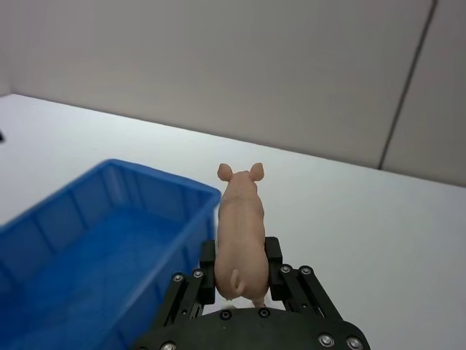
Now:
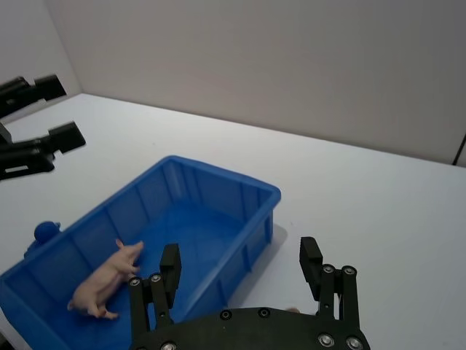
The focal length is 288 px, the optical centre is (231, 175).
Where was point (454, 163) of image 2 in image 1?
[380, 167]
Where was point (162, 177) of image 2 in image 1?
[101, 182]
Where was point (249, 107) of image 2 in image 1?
[194, 113]
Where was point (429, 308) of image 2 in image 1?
[354, 295]
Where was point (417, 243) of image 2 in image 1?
[345, 239]
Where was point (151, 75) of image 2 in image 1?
[91, 77]
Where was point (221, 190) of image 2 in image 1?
[162, 194]
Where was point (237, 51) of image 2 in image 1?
[180, 57]
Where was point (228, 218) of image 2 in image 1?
[170, 222]
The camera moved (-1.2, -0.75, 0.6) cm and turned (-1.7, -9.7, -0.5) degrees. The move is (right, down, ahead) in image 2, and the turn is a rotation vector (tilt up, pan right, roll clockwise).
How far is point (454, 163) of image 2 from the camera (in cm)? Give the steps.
Same point in image 1: (380, 167)
Lens distortion: small
Without the rotation = (380, 167) rotated by (1.7, 9.7, 0.5) degrees = (449, 159)
Shift in x = 449 - 454 = -5 px, too small to triangulate
Estimated depth ≈ 43.2 cm
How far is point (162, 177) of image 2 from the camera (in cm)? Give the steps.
Same point in image 1: (101, 182)
Lens distortion: small
Without the rotation = (101, 182) rotated by (1.7, 9.7, 0.5) degrees = (156, 172)
Shift in x = 156 - 162 = -6 px, too small to triangulate
Estimated depth ≈ 39.6 cm
